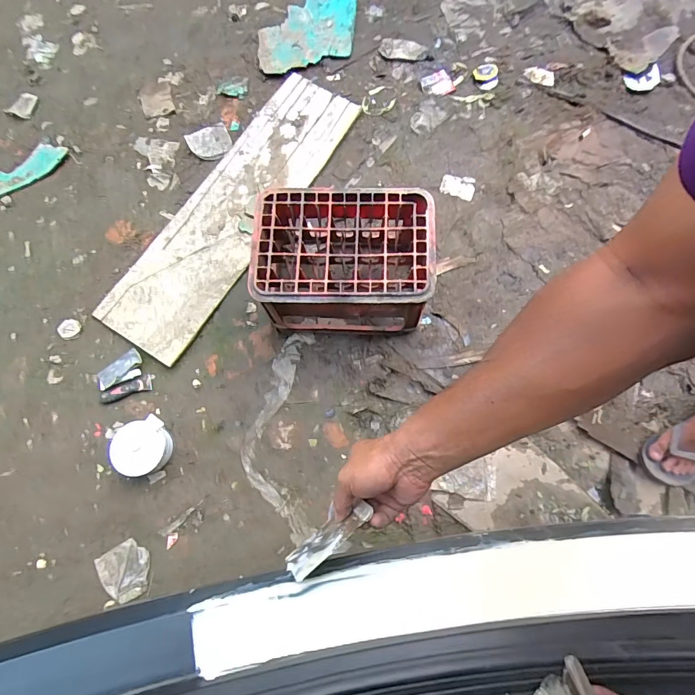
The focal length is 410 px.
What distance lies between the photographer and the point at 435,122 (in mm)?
1299

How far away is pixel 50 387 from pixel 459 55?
5.302 feet

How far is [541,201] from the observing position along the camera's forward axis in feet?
3.875

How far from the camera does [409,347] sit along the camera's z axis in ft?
3.598

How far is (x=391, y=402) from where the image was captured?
3.456 feet

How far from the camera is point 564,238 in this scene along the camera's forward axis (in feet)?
3.748

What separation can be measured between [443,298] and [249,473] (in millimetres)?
681

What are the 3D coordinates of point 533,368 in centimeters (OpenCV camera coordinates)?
(15.4, 1.8, 33.8)

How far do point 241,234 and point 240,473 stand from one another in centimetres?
67.4

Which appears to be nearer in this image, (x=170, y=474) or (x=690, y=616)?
(x=690, y=616)

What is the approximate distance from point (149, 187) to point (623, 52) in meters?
1.572

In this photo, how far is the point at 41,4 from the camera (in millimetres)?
1498

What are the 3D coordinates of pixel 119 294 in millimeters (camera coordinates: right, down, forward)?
(-643, -149, 1158)

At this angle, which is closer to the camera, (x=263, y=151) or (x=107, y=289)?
(x=107, y=289)

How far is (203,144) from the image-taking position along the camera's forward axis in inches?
51.19

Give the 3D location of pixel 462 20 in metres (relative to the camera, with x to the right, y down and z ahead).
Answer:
(0.392, -1.114, 1.398)

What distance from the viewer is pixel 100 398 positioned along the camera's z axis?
1060mm

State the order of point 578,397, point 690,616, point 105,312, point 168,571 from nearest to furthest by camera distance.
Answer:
point 578,397
point 690,616
point 168,571
point 105,312

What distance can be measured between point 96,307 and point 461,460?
3.715 ft

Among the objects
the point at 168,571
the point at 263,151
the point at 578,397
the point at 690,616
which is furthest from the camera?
the point at 263,151

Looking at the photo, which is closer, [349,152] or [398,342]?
[398,342]

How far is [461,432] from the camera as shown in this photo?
37.7cm
